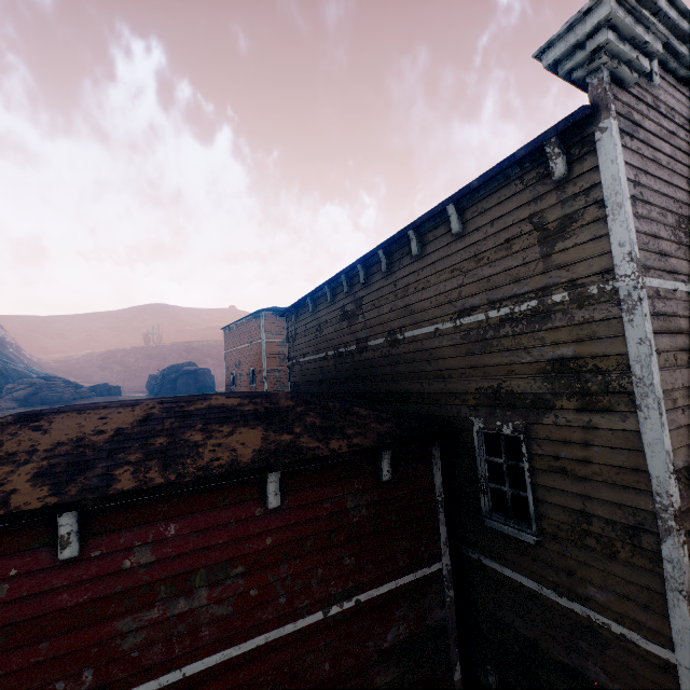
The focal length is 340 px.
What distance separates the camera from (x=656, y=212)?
14.3ft

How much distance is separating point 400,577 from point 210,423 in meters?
3.75

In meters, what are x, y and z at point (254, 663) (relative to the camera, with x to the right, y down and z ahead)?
(-1.10, 3.91, 4.23)

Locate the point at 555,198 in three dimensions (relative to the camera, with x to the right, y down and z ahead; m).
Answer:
(2.81, -1.95, 4.60)

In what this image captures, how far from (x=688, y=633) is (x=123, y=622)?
5842mm

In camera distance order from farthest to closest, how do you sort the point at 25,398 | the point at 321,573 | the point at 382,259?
the point at 25,398 → the point at 382,259 → the point at 321,573

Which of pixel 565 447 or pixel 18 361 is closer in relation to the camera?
pixel 565 447

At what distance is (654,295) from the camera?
13.2ft

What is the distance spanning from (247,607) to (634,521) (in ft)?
15.3

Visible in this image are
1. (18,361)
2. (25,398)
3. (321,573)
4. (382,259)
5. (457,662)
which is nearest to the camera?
(321,573)

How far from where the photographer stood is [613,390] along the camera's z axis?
4039mm

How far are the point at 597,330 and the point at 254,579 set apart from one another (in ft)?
17.2

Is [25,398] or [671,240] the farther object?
[25,398]

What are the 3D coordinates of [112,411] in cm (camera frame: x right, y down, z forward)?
(-359, 102, 532)

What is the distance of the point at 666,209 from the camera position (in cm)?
454

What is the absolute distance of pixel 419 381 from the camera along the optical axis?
7.09m

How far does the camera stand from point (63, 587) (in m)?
3.50

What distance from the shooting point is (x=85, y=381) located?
73250mm

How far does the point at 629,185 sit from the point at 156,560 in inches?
275

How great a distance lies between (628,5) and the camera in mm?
3850

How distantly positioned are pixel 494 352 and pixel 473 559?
11.8ft

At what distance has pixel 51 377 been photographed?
47375mm
